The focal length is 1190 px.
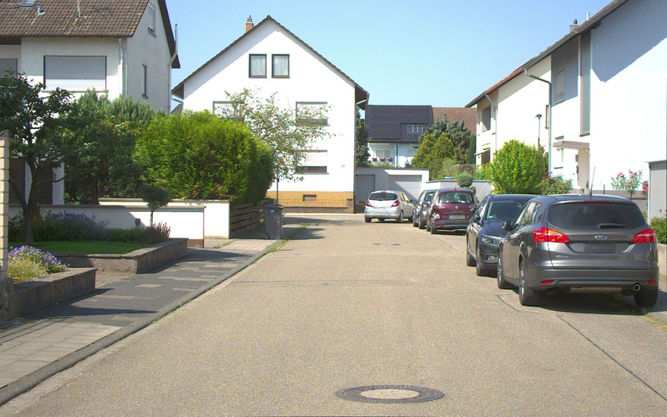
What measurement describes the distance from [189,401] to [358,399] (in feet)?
4.05

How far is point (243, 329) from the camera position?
1300 centimetres

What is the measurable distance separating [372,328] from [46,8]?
3802 cm

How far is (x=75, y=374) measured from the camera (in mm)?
9990

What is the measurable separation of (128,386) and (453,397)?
8.40 ft

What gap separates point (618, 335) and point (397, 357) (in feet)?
10.6

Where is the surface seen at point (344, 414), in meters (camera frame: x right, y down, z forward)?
(0.09, 1.41, 8.03)

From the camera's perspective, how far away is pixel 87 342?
463 inches

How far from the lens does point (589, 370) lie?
1027cm

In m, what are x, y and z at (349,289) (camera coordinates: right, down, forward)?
(0.27, 1.28, 17.99)

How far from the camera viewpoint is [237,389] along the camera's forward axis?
9.18 m

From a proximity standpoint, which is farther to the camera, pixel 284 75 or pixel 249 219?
pixel 284 75

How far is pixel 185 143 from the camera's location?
3491 cm

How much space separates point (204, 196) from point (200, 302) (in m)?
18.9

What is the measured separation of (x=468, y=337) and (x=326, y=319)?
2.22 metres

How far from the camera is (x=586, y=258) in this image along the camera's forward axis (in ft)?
49.0

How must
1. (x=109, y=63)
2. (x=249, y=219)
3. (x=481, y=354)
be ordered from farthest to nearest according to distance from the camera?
(x=109, y=63)
(x=249, y=219)
(x=481, y=354)

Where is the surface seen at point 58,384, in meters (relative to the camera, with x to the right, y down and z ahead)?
(-2.19, 1.43, 9.52)

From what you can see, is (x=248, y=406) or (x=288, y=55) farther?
(x=288, y=55)

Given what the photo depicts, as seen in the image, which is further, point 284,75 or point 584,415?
point 284,75

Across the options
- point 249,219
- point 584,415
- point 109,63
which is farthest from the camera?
point 109,63

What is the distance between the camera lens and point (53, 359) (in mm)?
10597

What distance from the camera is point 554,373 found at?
32.7 feet
